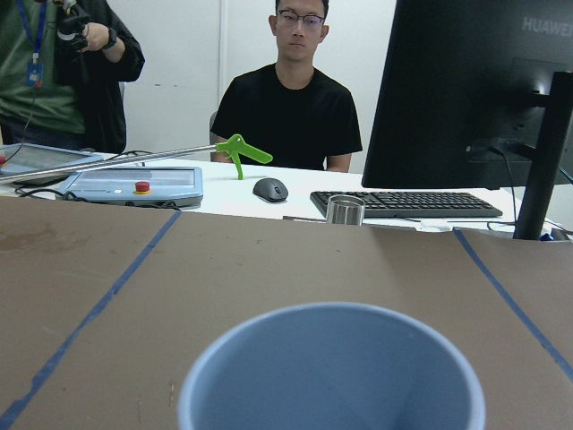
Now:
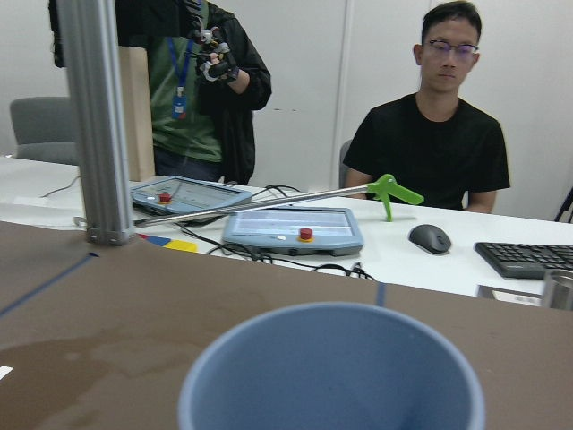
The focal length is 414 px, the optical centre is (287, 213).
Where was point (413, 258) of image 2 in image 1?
[249, 205]
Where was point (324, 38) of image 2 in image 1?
[201, 13]
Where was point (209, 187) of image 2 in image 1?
[56, 152]
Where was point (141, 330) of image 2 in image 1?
out of view
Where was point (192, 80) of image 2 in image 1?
[50, 47]
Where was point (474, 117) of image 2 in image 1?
[327, 86]
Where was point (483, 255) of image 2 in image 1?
[315, 202]
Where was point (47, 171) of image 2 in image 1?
out of view
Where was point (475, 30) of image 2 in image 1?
[321, 2]
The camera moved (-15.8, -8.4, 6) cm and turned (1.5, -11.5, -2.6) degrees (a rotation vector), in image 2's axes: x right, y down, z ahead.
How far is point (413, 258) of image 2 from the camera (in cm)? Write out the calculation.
In image 1: (249, 205)
Lens distortion: small
Without the rotation = (249, 205) rotated by (-1.5, 11.5, 2.6) degrees = (333, 216)
Shift in x = 333 - 413 = -80 px
Pixels from centre = 333 - 287 = 46 px
Depth = (focal length * move right - pixels from centre * move ahead) / shift = (414 * (-15.8) - 46 * 6) / (-80) = (-6541.2 - 276) / (-80) = -6817.2 / (-80) = 85.2 cm
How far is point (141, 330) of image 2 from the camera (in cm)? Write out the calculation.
In image 1: out of view, so can't triangulate
Depth by eye ≈ 43.1 cm
